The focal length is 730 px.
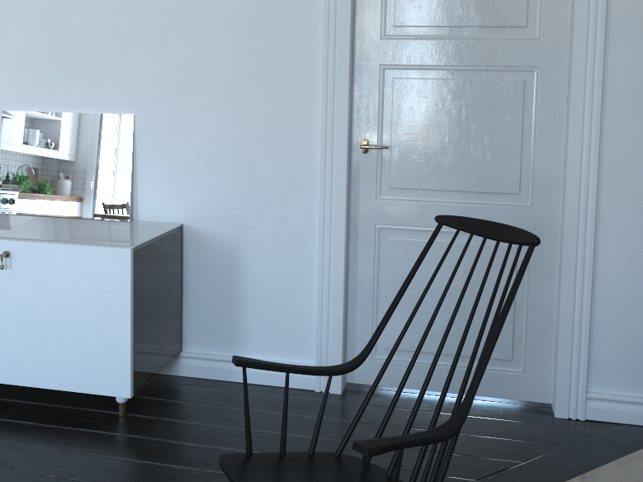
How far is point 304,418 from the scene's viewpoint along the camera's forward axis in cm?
317

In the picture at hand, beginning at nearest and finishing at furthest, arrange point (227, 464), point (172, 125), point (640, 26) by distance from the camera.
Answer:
point (227, 464) < point (640, 26) < point (172, 125)

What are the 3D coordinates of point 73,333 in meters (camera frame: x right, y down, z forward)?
(-1.01, 0.37, 3.01)

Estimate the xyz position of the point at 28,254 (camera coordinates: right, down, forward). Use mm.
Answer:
(-1198, 54, 2983)

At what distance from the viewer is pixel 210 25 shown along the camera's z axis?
127 inches

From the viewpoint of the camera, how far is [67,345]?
9.93 ft

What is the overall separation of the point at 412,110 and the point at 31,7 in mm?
1888

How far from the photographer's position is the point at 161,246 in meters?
9.75

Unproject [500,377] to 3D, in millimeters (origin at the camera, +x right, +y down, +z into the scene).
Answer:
(792, 596, 3338)

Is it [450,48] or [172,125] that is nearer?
[450,48]

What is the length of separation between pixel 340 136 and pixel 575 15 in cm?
110

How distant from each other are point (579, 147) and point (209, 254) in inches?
67.4

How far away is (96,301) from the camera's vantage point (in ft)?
9.72

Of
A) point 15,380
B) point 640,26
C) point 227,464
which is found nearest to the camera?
point 227,464

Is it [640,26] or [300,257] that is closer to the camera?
[640,26]

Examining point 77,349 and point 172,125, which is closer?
point 77,349

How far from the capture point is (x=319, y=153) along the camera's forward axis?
3.24 m

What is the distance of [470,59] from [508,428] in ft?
5.09

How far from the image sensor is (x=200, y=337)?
11.6ft

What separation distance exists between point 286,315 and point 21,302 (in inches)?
45.1

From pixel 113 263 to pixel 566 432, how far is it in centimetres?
196

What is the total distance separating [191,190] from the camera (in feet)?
11.1

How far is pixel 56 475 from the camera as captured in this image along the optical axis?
2667mm
